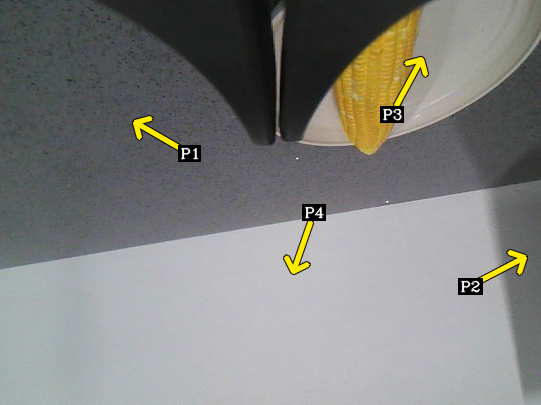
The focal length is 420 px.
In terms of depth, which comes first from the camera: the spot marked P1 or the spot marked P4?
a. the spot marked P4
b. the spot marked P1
b
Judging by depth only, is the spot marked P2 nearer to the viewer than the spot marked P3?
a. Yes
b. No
b
